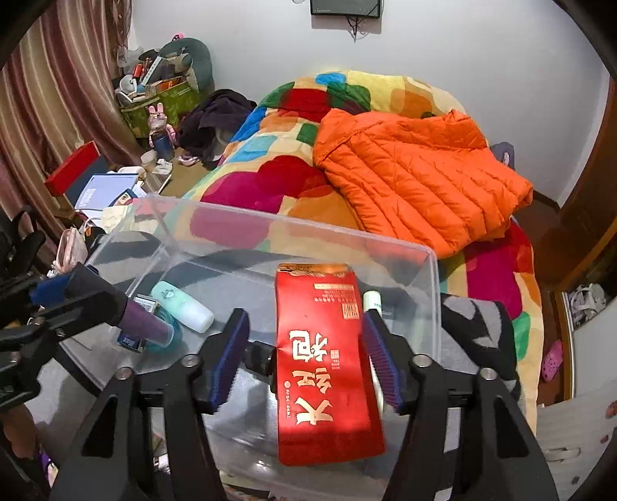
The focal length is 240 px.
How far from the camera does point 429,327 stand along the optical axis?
4.63 inches

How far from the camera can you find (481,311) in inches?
7.71

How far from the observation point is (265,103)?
24.89 inches

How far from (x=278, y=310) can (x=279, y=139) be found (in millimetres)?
524

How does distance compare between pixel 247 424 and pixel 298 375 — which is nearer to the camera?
pixel 298 375

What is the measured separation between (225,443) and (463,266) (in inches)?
17.54

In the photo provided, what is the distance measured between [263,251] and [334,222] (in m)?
0.20

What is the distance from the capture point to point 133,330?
120 millimetres

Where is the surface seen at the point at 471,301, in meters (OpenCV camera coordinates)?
(0.181, 0.049, 0.208)

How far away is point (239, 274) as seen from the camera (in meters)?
0.22

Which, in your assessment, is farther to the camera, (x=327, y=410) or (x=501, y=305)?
(x=501, y=305)

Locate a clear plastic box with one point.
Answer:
[309, 228]

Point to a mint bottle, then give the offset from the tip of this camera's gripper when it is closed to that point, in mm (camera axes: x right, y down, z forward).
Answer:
(181, 308), offset (-104, 8, 50)

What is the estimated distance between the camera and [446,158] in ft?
1.25

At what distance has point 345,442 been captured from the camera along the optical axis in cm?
8.6

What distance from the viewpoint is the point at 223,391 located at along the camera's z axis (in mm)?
67

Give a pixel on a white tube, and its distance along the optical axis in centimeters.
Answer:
(372, 301), 18.9 centimeters

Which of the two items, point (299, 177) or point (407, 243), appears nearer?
point (407, 243)

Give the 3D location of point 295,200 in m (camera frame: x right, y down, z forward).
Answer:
(-0.015, -0.099, 0.415)

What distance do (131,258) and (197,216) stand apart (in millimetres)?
80

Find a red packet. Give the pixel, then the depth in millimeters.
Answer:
(328, 366), 121 millimeters

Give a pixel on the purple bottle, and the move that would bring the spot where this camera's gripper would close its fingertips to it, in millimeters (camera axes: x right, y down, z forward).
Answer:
(149, 328), offset (-107, 13, 4)
